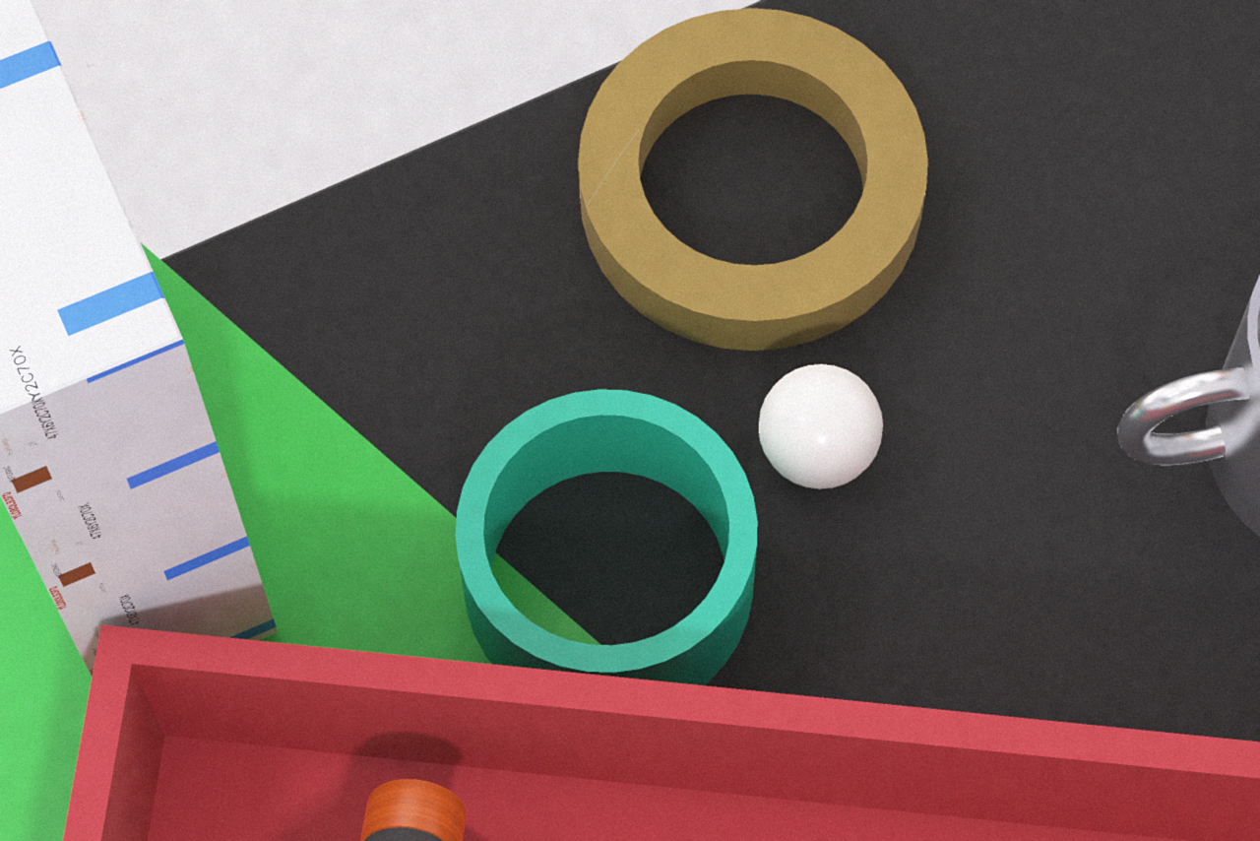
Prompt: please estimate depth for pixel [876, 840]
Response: 103.3 centimeters.

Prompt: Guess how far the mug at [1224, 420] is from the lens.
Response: 105.5 centimeters.

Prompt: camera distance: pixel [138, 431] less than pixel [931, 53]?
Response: Yes.

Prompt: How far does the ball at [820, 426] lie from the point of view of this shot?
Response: 104.8 centimeters.

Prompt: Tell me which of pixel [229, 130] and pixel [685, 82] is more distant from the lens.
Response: Pixel [229, 130].

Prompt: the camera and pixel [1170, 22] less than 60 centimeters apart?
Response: No.

